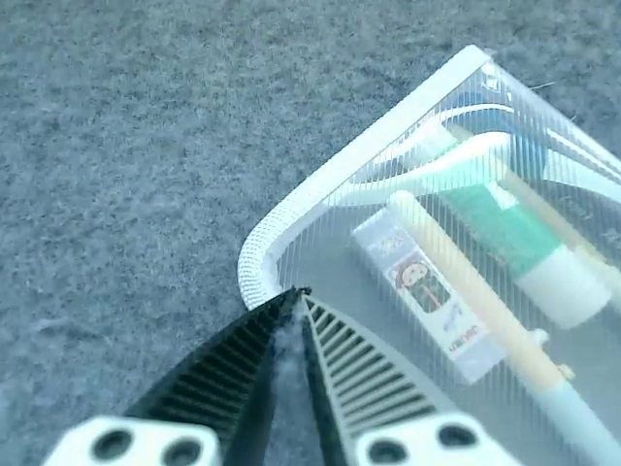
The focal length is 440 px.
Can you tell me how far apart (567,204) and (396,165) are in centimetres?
6.1

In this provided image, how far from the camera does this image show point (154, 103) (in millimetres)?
191

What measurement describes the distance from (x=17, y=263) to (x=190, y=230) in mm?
67

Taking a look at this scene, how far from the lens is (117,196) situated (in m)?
0.177

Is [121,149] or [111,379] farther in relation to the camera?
[121,149]

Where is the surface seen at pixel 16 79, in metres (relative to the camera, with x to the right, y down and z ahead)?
(-0.133, -0.069, 0.197)

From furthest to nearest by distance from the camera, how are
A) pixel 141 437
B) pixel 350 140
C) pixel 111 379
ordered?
pixel 350 140 → pixel 111 379 → pixel 141 437

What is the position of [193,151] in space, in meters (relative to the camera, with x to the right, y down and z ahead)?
(-0.049, -0.033, 0.182)

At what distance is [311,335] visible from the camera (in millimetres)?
113

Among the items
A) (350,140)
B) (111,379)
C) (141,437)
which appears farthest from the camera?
(350,140)

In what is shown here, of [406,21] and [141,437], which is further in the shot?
[406,21]

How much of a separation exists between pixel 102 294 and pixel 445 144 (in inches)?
5.53

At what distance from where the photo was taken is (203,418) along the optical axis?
8.4cm

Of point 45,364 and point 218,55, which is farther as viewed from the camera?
point 218,55

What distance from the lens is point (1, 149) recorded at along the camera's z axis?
0.186 metres

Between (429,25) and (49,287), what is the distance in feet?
0.634

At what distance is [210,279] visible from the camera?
0.542ft

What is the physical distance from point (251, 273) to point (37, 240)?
8.8 cm

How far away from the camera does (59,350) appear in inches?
6.25

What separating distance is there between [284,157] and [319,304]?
0.076 meters

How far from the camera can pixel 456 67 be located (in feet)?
0.575

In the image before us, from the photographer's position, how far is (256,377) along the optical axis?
0.098m

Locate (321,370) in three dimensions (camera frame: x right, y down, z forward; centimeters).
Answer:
(0.2, 3.1, 9.9)
